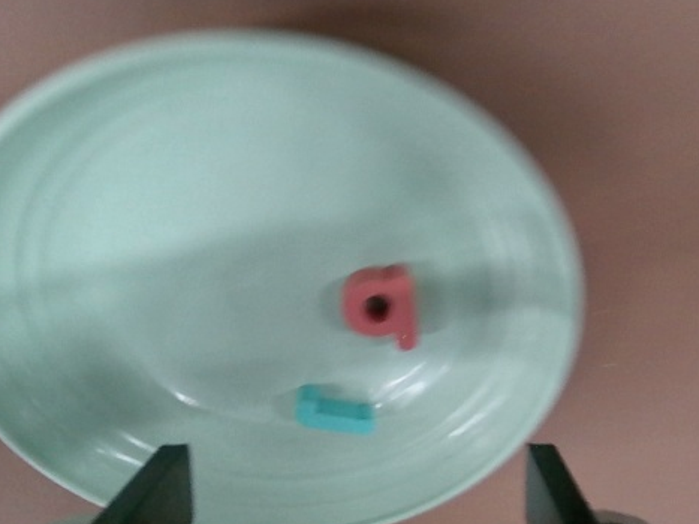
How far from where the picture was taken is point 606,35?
15.9 centimetres

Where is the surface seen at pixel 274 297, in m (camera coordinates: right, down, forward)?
(-0.025, 0.012, 0.198)

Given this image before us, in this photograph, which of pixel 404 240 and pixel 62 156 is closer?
pixel 62 156

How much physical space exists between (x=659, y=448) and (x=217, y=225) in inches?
8.55

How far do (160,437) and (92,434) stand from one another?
0.024 metres

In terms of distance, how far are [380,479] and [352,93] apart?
0.155m

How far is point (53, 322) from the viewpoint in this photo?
0.194 meters

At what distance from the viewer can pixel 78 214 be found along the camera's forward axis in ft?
0.578

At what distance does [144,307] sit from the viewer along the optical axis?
0.198 m

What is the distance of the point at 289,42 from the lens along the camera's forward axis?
13.4cm

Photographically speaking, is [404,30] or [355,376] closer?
[404,30]

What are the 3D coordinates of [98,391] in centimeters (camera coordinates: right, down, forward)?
(-8.7, 4.5, 21.0)

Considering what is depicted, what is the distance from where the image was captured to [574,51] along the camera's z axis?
0.162m

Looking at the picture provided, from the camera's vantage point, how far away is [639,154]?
179 mm

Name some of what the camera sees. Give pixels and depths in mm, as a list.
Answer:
- plate [139,217]: 180 mm

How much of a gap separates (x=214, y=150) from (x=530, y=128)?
0.311 feet

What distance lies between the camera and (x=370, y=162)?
0.170m

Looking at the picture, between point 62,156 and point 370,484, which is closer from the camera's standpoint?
point 62,156
